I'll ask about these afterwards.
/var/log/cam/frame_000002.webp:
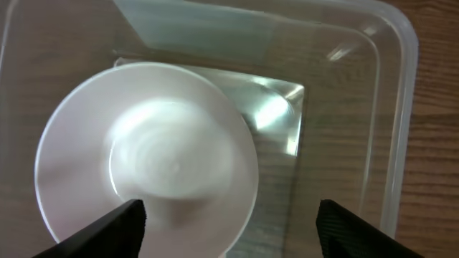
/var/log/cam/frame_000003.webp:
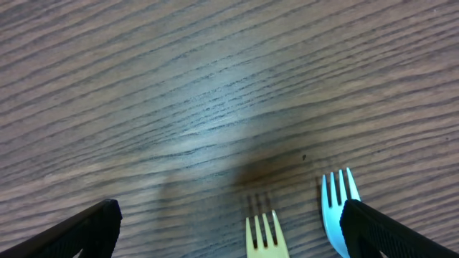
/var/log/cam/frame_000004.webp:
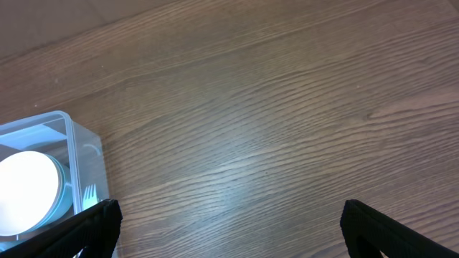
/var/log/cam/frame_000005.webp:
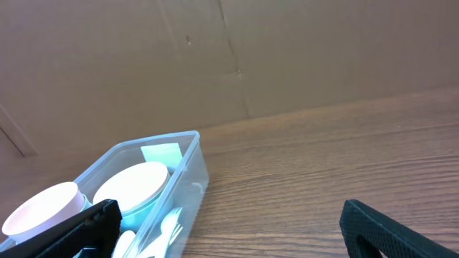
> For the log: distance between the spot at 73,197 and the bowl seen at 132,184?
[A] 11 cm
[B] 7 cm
A
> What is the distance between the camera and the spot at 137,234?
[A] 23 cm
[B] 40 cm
A
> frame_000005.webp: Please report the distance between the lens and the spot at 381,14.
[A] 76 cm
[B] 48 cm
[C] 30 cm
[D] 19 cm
B
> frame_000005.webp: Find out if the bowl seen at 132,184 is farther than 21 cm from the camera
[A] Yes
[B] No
A
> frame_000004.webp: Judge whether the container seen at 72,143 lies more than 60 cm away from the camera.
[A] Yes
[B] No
B
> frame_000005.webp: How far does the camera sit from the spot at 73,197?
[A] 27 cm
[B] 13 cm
A
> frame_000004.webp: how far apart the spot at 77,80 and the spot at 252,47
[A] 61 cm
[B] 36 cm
B
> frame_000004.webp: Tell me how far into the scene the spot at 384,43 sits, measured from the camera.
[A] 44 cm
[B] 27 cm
A
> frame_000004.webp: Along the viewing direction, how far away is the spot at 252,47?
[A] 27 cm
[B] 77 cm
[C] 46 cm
C
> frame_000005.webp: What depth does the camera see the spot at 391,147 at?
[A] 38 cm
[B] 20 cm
A
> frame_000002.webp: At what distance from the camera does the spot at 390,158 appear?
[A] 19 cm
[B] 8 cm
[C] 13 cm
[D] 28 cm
A
